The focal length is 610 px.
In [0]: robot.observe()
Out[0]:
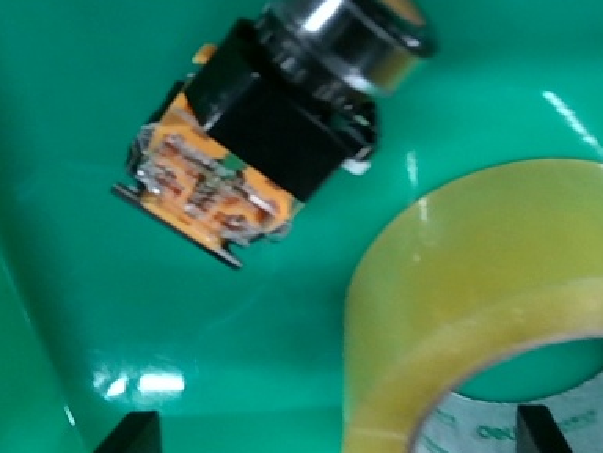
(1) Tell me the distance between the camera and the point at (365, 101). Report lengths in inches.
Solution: Around 4.9 inches.
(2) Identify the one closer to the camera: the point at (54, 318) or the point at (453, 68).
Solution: The point at (453, 68).
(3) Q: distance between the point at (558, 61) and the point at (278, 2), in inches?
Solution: Around 2.7 inches.
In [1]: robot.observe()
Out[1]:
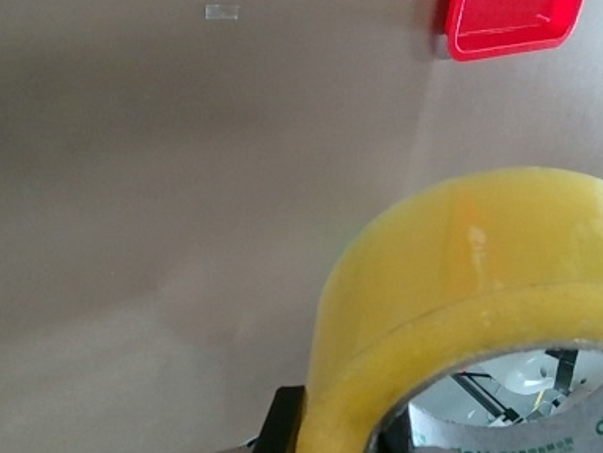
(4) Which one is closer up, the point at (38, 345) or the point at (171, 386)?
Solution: The point at (38, 345).
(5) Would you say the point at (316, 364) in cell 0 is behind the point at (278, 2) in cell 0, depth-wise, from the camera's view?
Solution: Yes.
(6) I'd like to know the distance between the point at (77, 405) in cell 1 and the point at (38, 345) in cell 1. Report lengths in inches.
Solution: Around 4.2 inches.
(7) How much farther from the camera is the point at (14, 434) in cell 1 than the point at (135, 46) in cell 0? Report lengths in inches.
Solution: 21.0 inches.
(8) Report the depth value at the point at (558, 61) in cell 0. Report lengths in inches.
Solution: Around 5.3 inches.
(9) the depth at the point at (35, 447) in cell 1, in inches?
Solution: Around 27.5 inches.
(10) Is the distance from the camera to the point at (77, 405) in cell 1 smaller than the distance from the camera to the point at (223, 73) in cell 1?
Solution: No.
